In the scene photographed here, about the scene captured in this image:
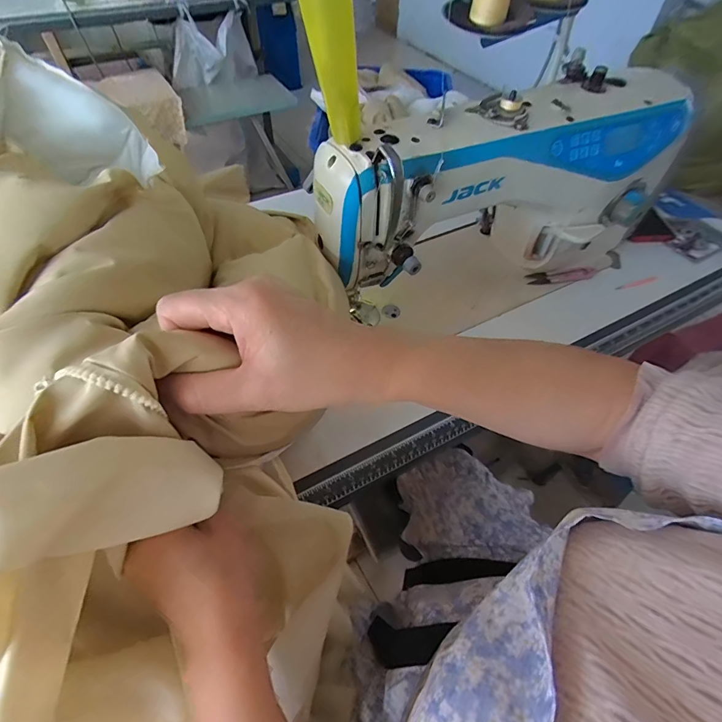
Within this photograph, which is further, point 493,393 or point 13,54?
point 13,54

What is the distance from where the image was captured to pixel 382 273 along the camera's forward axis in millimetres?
461

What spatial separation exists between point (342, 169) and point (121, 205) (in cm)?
18.6

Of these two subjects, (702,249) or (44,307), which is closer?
(44,307)

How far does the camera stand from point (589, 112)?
0.522 metres

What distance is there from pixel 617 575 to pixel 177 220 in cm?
39.2

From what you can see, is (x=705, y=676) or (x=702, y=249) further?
(x=702, y=249)

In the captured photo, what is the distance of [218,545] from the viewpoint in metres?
0.265

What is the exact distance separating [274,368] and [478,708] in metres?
0.192

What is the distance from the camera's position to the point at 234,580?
0.263 m

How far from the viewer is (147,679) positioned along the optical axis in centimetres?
26.4

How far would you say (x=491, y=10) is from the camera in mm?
605

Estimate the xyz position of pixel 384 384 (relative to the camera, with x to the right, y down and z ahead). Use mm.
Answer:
(13, 13, 221)

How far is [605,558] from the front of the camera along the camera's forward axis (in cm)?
23.3

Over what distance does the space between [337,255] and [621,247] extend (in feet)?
1.509

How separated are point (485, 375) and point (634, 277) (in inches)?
18.37

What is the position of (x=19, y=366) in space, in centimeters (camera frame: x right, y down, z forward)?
(-18.5, 0.3, 22.2)

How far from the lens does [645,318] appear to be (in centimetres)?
54.5

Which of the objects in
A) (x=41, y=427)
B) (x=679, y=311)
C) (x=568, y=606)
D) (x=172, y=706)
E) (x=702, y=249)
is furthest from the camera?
(x=702, y=249)

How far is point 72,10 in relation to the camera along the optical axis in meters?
1.391

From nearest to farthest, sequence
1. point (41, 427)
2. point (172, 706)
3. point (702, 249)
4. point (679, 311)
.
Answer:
point (41, 427) < point (172, 706) < point (679, 311) < point (702, 249)

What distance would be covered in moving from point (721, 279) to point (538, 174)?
1.246 ft

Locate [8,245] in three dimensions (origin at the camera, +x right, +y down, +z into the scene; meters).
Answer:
(-0.216, -0.071, 0.252)
